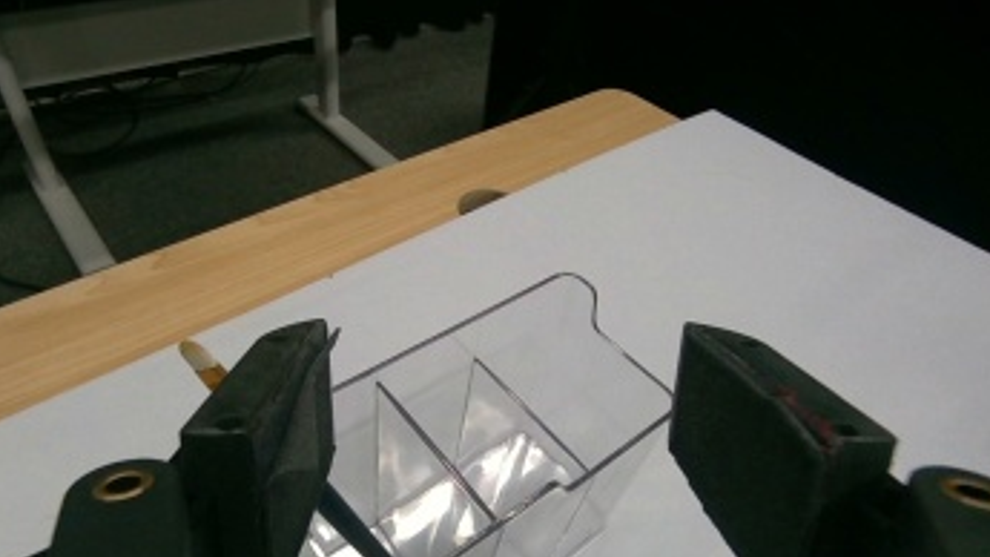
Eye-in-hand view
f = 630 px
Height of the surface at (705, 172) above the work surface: 0.0cm
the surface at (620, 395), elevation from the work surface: 7.4cm
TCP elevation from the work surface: 16.1cm
